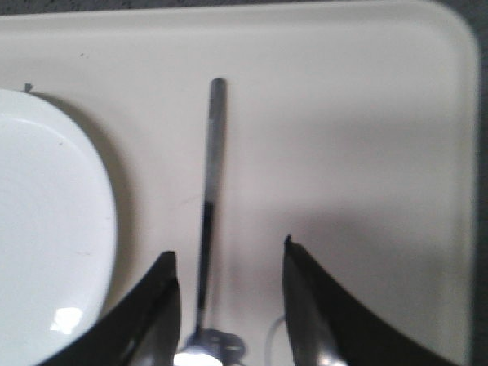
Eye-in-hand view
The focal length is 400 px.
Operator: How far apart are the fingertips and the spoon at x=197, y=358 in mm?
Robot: 105 mm.
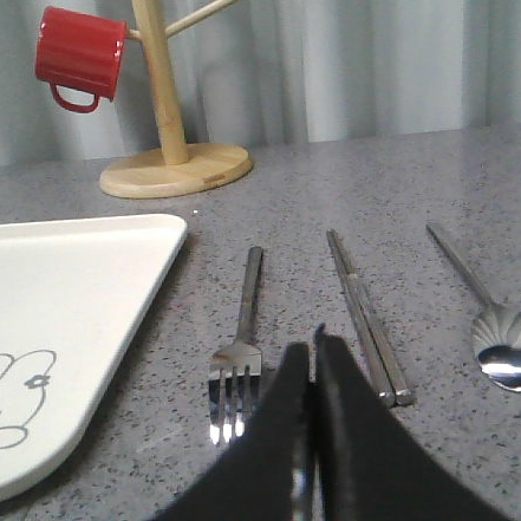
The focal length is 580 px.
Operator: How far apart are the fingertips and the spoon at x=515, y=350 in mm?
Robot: 174 mm.
